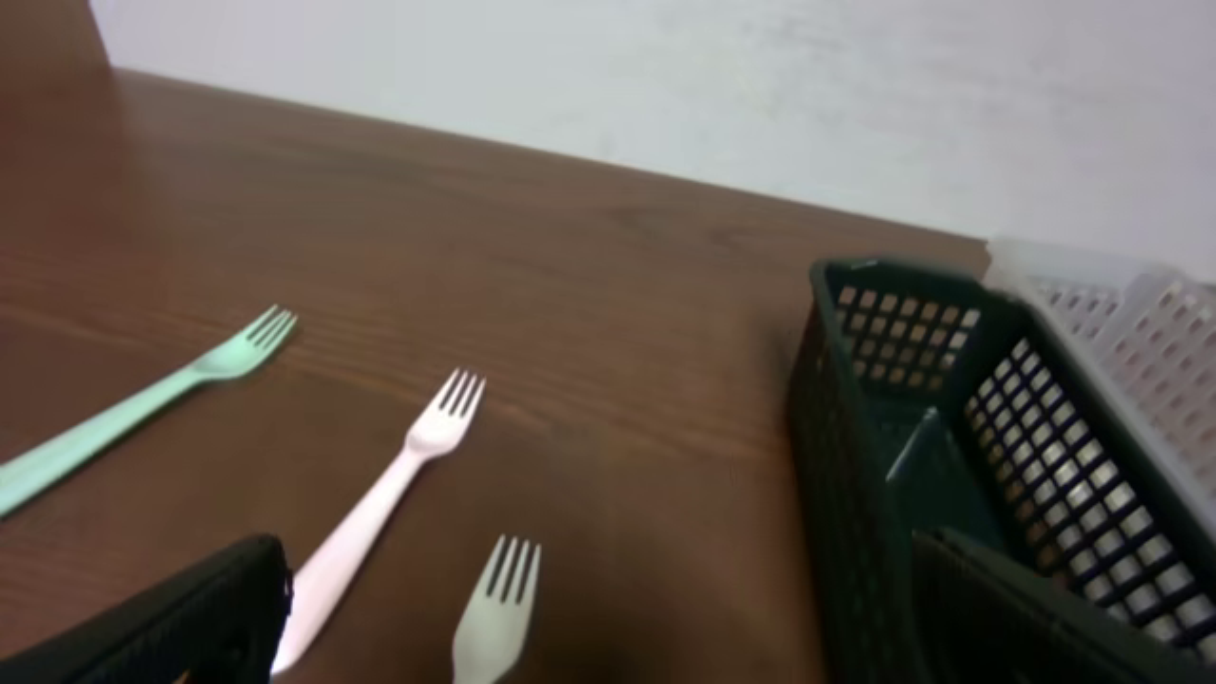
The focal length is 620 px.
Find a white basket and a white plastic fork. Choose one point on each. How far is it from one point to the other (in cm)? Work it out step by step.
White basket: pixel (1129, 312), depth ≈ 39.3 cm
White plastic fork: pixel (491, 629), depth ≈ 24.0 cm
Gap across the image ≈ 40.3 cm
Depth gap = 39.3 - 24.0 = 15.3 cm
Total distance = √(gap across the image² + depth gap²) = √(40.3² + 15.3²) = 43.1 cm
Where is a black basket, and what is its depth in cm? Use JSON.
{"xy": [956, 430], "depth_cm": 36.4}
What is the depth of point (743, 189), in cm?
59.2
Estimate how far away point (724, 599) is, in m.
0.266
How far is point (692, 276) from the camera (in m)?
0.466
